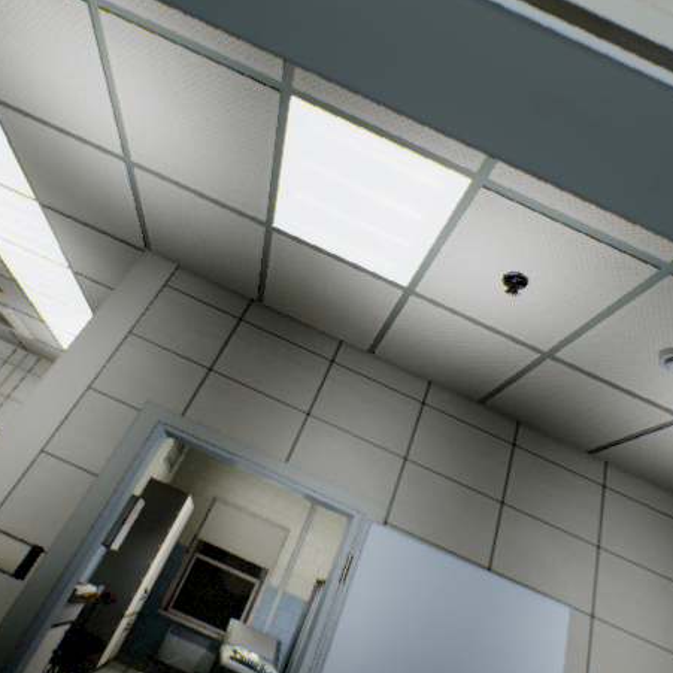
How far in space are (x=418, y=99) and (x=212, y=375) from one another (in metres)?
3.15

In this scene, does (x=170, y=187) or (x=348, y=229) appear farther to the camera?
(x=170, y=187)

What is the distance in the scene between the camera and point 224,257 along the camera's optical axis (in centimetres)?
361

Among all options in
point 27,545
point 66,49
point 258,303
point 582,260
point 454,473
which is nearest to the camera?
point 582,260

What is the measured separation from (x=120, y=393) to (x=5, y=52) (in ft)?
7.07

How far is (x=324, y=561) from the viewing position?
25.7 ft

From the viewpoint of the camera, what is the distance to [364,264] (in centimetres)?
306

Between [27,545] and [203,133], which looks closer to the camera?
[203,133]

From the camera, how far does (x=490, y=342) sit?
127 inches

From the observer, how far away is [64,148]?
326 centimetres

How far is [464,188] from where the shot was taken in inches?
90.6

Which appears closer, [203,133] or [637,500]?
[203,133]

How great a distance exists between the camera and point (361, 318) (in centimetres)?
358

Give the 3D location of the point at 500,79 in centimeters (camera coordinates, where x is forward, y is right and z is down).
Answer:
(66, 23, -36)

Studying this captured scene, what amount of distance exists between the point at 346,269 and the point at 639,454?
271 centimetres

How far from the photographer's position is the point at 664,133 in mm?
637

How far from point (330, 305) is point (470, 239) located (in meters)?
1.33

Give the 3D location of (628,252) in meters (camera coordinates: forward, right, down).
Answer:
(2.26, 1.41, -0.40)

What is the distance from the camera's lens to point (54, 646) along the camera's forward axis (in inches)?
139

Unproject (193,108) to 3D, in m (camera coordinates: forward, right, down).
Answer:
(2.54, -0.76, -1.22)

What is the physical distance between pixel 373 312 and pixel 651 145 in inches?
111

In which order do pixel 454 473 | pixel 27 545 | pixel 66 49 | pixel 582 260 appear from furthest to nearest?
pixel 454 473, pixel 27 545, pixel 66 49, pixel 582 260

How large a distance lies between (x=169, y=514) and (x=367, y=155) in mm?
5535
